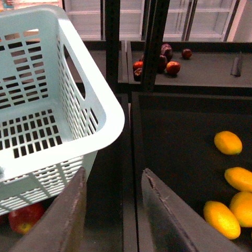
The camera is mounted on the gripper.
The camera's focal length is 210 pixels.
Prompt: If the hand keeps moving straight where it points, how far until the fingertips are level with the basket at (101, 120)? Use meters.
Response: 0.119 m.

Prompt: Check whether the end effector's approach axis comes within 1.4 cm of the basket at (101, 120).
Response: No.

